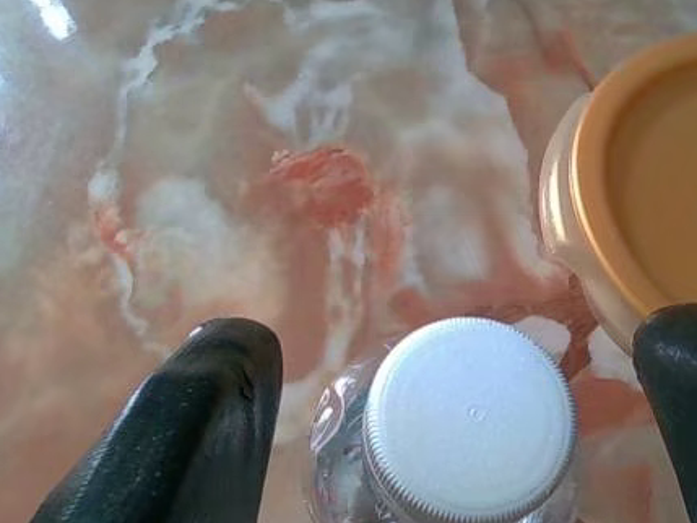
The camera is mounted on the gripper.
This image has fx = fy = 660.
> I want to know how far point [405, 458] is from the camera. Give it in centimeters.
8.3
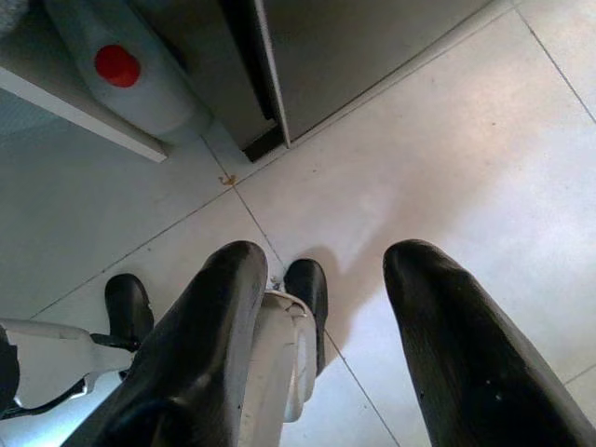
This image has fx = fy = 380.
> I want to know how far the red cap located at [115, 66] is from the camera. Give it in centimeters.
43.0
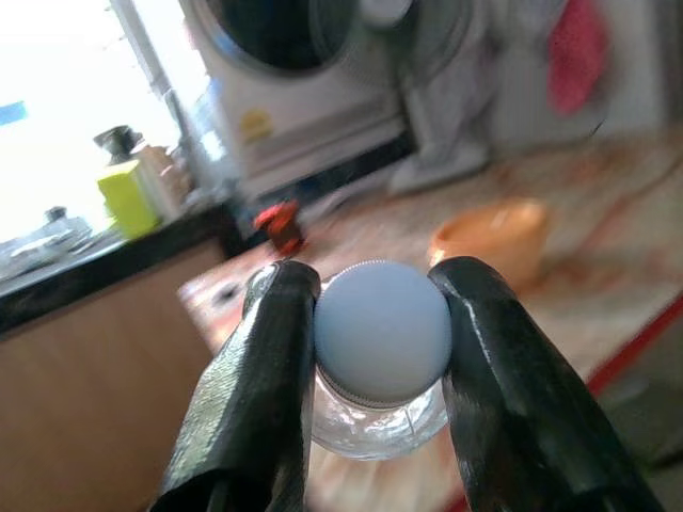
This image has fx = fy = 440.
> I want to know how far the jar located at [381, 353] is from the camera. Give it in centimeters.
8.2
